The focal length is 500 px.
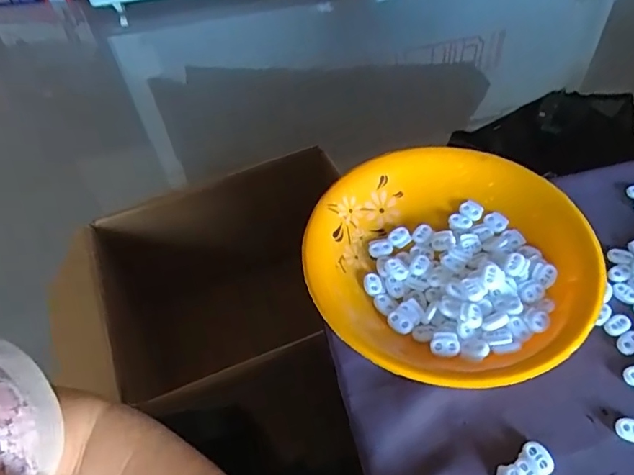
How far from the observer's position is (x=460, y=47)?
266.8 centimetres

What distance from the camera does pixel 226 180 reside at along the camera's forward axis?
3.033ft

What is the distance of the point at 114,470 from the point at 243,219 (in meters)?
0.79

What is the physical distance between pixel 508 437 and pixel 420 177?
0.26m

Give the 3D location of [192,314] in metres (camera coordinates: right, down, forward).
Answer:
(-0.313, 0.194, 1.287)

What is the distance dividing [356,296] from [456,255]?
0.10m

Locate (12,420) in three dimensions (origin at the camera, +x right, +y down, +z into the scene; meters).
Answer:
(-0.150, 0.091, 0.260)

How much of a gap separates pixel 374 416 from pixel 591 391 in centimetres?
16.6

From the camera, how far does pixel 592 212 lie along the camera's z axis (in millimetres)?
498

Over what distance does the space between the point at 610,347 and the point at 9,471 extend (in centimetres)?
40.8

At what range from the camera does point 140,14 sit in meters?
2.21

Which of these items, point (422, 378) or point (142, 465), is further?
point (422, 378)

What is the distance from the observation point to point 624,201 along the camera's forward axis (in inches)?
19.48

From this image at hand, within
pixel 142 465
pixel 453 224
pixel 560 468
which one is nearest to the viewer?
pixel 142 465

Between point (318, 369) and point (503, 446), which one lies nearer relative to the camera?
point (503, 446)

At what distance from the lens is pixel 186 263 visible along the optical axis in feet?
3.84

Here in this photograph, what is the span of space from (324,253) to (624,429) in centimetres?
26.4

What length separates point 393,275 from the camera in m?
0.43

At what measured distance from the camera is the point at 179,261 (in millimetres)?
1163

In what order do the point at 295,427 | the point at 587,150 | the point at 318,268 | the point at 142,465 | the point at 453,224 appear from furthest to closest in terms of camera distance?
the point at 587,150
the point at 295,427
the point at 453,224
the point at 318,268
the point at 142,465

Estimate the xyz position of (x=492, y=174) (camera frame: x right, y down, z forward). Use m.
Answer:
(0.171, -0.061, 0.474)

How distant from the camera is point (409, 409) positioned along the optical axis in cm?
37.0
